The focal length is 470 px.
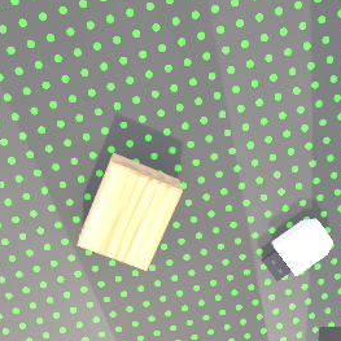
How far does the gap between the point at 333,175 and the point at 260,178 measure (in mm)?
37

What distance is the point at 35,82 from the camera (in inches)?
8.37

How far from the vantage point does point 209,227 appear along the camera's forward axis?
0.233 m

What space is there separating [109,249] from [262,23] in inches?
4.76

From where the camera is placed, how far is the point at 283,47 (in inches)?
8.56

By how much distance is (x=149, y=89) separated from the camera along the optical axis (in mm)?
217

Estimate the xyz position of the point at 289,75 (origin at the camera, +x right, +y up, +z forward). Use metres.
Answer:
(0.055, 0.043, 0.220)

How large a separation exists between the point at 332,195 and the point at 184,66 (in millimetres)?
96

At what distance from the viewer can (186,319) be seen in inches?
9.58

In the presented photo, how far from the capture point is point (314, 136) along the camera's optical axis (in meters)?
0.227

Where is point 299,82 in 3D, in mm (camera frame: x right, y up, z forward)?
(59, 41, 221)

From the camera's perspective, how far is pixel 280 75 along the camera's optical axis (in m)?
0.220

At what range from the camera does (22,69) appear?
211 millimetres
